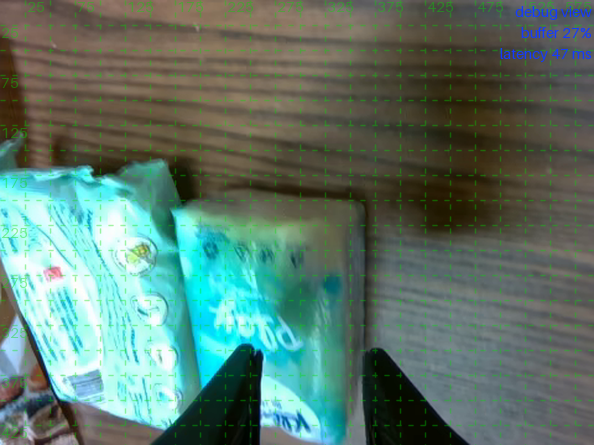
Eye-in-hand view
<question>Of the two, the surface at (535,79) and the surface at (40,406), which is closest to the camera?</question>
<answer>surface at (535,79)</answer>
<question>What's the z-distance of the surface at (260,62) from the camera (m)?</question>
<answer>0.119</answer>
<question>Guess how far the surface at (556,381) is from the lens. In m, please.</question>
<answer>0.118</answer>
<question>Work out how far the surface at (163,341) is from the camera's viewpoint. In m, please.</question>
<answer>0.133</answer>
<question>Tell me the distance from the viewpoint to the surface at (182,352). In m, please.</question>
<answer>0.136</answer>
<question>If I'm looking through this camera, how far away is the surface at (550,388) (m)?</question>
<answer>0.119</answer>
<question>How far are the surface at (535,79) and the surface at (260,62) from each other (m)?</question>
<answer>0.075</answer>
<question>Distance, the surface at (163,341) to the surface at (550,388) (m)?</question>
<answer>0.123</answer>
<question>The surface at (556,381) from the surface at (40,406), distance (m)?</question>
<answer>0.228</answer>
